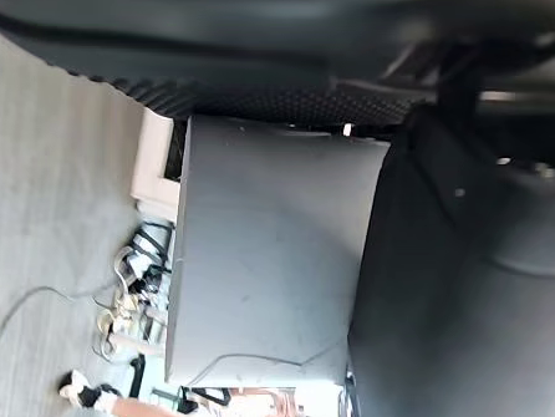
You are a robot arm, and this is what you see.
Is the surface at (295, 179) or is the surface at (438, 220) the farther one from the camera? The surface at (295, 179)
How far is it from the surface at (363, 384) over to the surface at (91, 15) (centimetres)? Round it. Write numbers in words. Seven centimetres
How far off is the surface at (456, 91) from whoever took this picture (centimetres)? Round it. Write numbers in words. Five centimetres
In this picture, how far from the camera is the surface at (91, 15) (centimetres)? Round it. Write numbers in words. Five centimetres
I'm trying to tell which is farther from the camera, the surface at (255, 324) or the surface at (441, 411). The surface at (255, 324)
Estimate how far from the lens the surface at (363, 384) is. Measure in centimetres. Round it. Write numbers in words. Seven centimetres
